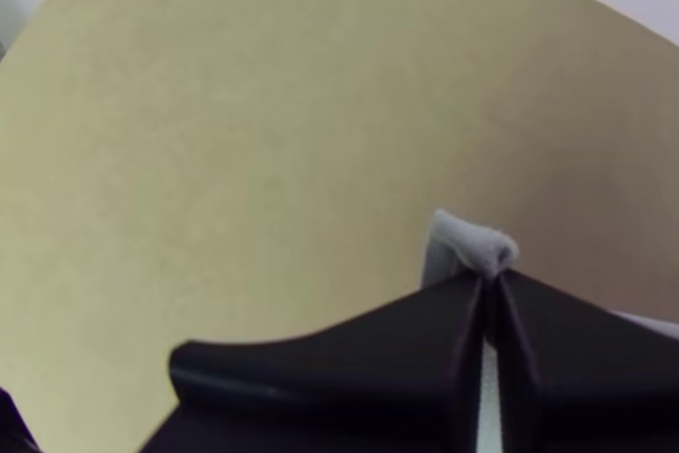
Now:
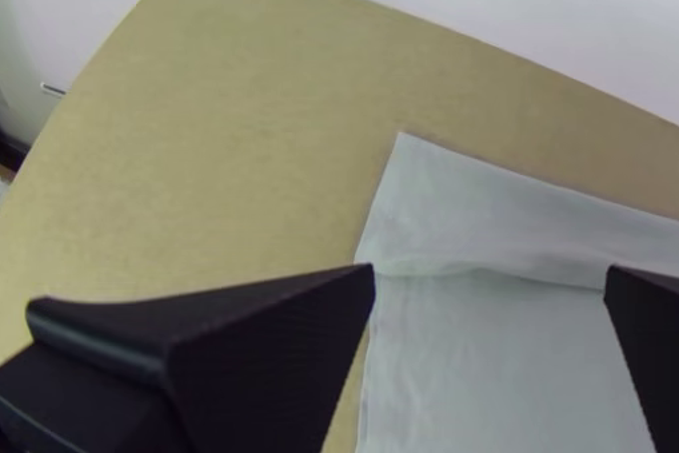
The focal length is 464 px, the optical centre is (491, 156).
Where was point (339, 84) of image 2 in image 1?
[399, 58]
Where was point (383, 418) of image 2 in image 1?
out of view
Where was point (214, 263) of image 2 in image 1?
hidden
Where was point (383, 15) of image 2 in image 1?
out of view
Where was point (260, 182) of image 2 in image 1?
[264, 234]
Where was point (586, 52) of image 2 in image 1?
out of view
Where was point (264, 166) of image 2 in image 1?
[271, 204]
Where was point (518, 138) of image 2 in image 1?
[656, 151]
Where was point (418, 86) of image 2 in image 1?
[520, 64]
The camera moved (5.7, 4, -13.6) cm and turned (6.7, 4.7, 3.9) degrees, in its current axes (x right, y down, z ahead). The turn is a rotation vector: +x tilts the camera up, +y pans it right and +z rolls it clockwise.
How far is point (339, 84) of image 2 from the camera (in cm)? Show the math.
Same point in image 1: (399, 58)
Lens distortion: too large to triangulate
Estimated depth: about 37.1 cm
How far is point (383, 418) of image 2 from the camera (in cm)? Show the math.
Same point in image 1: out of view, so can't triangulate
Estimated depth: about 24.5 cm
